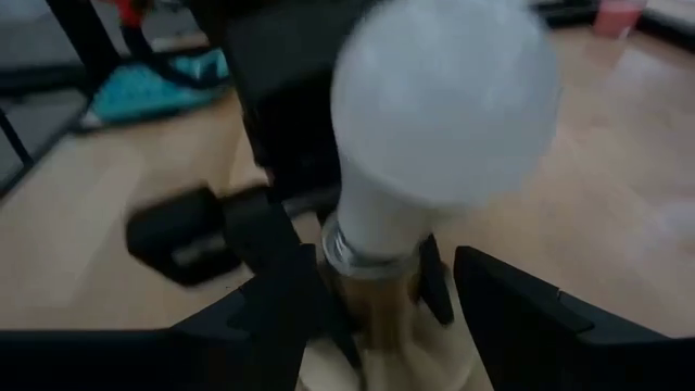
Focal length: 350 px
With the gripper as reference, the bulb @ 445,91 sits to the right.
